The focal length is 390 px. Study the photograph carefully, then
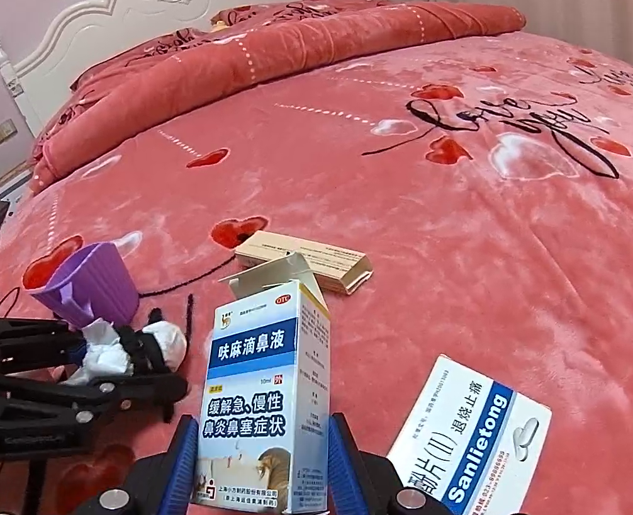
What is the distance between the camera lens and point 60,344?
189 millimetres

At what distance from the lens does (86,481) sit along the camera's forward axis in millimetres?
151

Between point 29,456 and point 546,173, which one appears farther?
point 546,173

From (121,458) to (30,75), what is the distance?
198.7 centimetres

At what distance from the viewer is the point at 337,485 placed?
89 millimetres

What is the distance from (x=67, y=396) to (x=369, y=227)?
22.0 cm

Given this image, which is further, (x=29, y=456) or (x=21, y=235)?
(x=21, y=235)

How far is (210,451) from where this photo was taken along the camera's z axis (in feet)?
0.328

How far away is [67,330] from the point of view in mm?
208

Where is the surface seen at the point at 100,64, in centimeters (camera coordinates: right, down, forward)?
(-95.1, -97.5, 147.7)

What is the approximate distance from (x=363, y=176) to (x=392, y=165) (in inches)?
1.31

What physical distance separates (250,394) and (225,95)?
2.719 feet

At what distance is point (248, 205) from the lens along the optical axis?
0.346 m

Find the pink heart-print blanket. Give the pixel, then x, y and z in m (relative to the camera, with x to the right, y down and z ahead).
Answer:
[509, 279], at (0.117, 0.008, 0.213)

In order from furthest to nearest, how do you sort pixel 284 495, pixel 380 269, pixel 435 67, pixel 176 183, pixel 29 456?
pixel 435 67
pixel 176 183
pixel 380 269
pixel 29 456
pixel 284 495

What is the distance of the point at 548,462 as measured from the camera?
128mm

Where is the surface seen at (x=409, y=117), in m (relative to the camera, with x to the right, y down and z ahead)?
(0.121, -0.181, 0.465)

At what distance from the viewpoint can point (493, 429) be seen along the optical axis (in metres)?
0.126
